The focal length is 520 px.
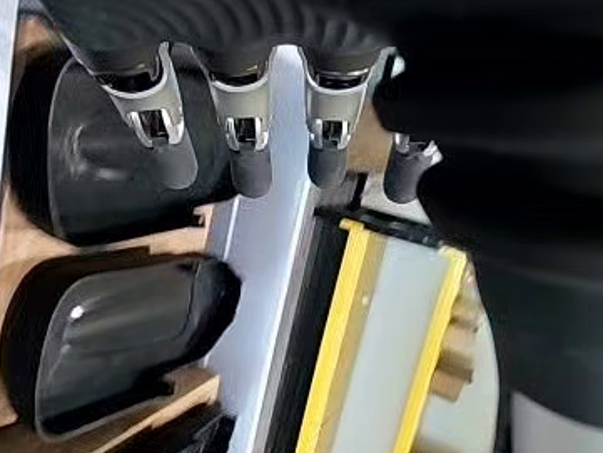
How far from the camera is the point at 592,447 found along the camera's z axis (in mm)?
60

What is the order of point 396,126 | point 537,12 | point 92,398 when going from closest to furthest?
point 537,12 → point 396,126 → point 92,398

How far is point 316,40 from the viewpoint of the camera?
10.0 cm

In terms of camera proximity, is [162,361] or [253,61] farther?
[162,361]

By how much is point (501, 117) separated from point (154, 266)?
35.4 centimetres

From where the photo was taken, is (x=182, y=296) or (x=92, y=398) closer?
(x=92, y=398)

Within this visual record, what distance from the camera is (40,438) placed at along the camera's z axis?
345 millimetres

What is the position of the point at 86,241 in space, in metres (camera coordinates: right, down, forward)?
(-0.132, 0.009, 0.316)

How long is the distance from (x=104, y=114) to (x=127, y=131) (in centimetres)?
2.5

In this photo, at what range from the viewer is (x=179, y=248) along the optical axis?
434 millimetres

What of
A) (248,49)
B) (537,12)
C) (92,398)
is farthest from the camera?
(92,398)

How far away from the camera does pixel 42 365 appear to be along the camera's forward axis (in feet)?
0.982

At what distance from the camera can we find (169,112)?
5.68 inches

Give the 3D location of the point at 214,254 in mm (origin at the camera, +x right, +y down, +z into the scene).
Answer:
(-86, 29, 513)

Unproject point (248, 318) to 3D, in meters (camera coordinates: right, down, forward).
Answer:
(-0.055, 0.095, 0.529)

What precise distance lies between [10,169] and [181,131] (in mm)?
161

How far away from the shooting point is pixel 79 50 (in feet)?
0.361

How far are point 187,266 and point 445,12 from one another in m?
0.386

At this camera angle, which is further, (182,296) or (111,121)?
(182,296)

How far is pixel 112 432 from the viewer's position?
0.382 metres

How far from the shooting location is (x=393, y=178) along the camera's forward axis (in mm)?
170

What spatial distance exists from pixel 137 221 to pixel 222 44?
285 millimetres

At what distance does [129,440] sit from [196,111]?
26.4 cm
